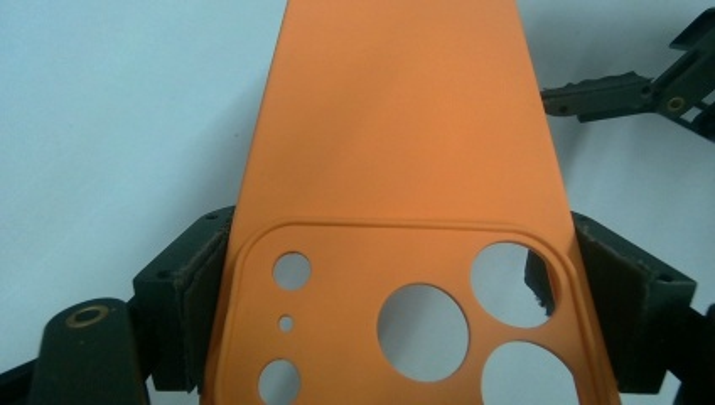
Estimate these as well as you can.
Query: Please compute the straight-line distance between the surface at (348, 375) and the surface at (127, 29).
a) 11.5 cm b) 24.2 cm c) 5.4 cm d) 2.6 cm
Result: b
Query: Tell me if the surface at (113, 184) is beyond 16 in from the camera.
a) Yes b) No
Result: b
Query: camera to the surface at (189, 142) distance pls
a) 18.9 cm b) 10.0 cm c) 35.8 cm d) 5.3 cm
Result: a
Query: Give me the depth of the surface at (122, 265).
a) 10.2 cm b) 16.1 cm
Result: b
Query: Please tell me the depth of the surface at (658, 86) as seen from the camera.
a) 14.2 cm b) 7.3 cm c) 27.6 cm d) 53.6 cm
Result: a
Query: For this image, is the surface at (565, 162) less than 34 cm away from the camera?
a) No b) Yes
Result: b
